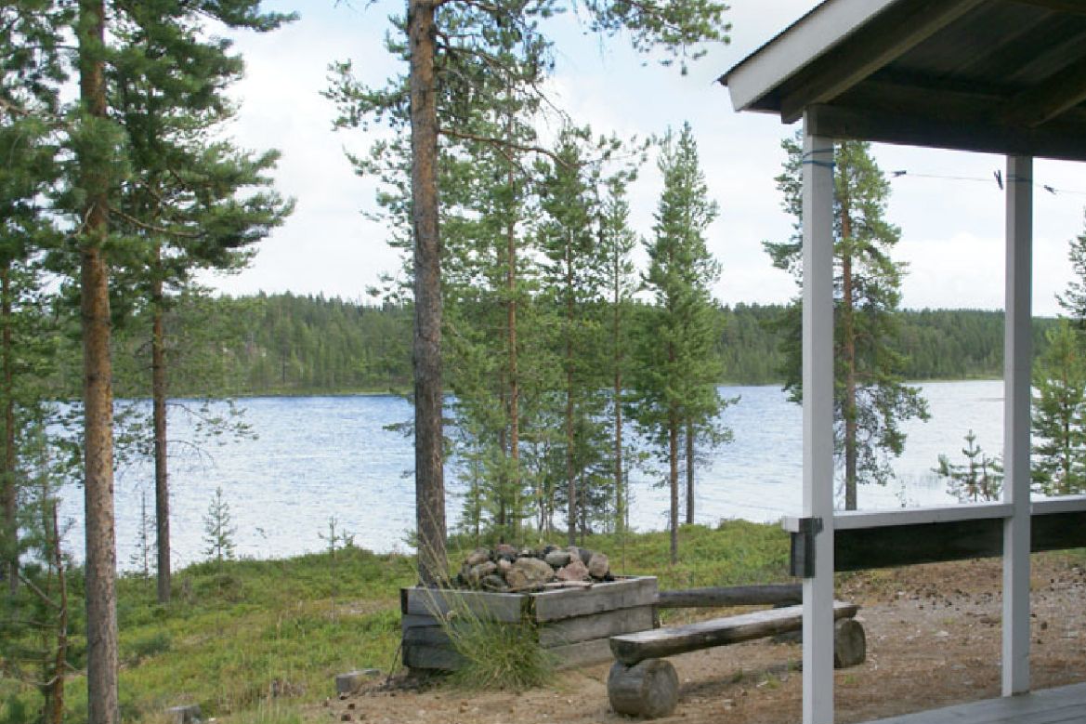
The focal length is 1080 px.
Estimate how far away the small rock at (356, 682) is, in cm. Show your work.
Edges: (335, 686), (382, 675)
Physical span: about 39.0 cm
Span in the image = sqrt((382 - 335)^2 + (686 - 675)^2) = 48 px
Depth = focal length * physical span / span in the image = 1080 * 39.0 / 48 = 877.5 cm
